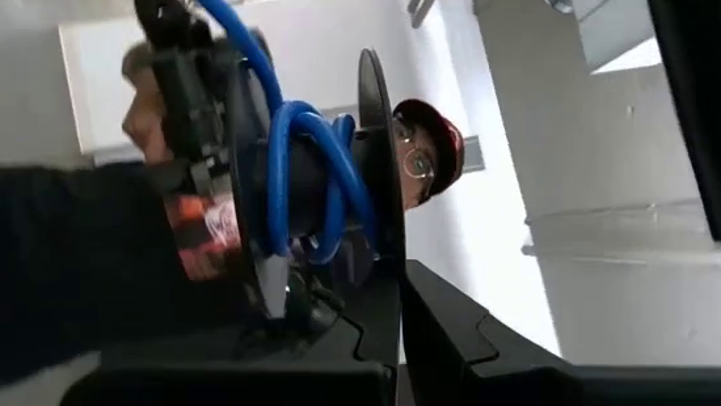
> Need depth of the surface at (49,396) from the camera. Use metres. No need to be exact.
~2.11 metres.
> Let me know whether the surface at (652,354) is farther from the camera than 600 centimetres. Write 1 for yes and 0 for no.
0
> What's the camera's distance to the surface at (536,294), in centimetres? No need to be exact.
~357 centimetres.
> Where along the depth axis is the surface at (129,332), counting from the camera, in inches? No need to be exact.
~28 inches.
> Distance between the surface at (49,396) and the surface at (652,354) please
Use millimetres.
~3459 millimetres.
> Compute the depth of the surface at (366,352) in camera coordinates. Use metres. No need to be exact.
~0.06 metres.
